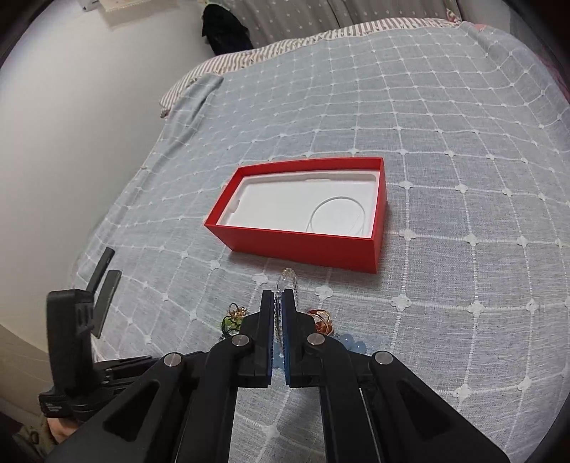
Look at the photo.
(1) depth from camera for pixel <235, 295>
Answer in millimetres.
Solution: It's about 238 mm away.
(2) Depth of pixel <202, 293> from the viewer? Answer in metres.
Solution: Estimated at 0.259 m.
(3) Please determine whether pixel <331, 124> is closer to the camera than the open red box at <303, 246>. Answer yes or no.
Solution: No
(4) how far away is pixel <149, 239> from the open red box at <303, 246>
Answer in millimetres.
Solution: I'd say 357 mm.
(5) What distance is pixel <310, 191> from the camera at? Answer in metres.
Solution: That's 0.226 m.
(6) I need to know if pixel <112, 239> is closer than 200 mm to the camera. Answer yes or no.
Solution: No
